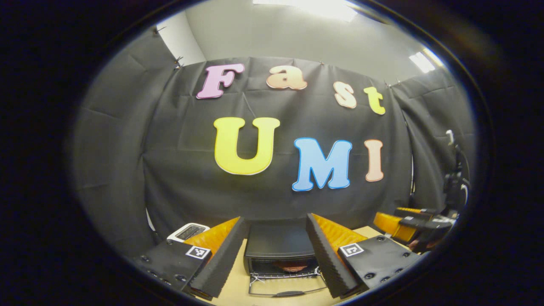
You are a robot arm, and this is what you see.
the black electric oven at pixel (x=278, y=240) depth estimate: 16.2 inches
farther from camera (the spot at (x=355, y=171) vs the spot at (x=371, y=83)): the spot at (x=371, y=83)
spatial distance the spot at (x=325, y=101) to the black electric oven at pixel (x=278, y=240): 33.6 inches
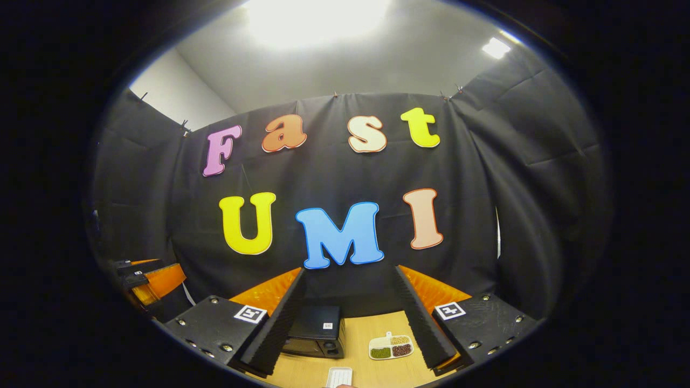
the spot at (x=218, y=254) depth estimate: 25.9 inches
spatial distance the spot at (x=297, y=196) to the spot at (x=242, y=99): 79.1 inches
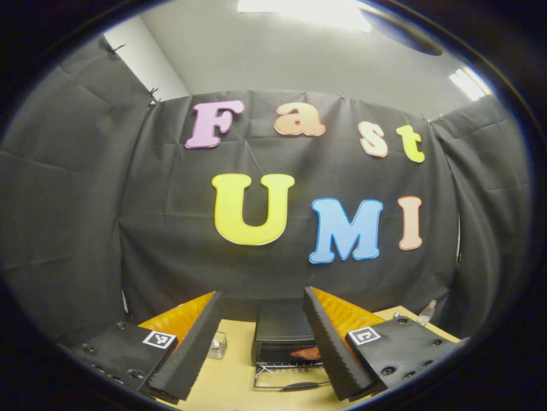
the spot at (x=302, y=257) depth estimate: 28.2 inches
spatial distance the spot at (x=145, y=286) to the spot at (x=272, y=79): 99.9 inches
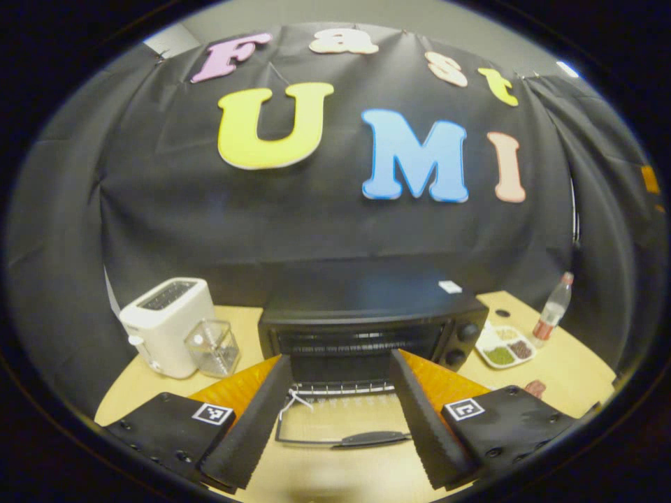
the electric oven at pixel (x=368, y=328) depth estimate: 10.6 inches
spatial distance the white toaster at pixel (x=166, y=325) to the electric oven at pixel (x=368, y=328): 13.1 inches
